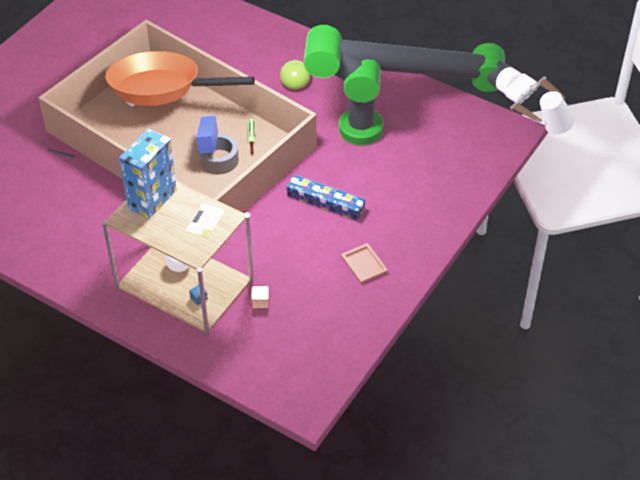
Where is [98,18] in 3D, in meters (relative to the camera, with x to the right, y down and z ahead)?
(-0.641, -0.641, 3.664)

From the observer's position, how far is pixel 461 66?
3.334 metres

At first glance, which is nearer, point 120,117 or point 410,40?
point 120,117

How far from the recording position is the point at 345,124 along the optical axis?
10.905 ft

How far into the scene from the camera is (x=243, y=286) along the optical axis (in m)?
3.005

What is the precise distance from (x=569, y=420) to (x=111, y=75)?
1.566m

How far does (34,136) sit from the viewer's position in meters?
3.348

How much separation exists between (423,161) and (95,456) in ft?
3.926

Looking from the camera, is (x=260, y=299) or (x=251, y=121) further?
(x=251, y=121)

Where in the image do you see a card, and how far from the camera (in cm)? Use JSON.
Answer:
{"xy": [205, 220], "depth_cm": 283.9}

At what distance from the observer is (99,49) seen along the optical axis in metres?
3.575

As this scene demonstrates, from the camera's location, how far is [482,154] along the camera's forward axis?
3.299m

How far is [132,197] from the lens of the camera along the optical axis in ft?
9.247

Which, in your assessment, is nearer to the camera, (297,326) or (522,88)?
(297,326)

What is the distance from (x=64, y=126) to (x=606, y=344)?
1663 mm

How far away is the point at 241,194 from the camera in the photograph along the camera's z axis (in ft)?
10.230

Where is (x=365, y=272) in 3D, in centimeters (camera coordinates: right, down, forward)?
(10.9, 7.8, 303.8)

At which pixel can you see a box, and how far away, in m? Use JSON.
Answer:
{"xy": [326, 197], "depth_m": 3.151}

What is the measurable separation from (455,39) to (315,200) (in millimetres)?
1624
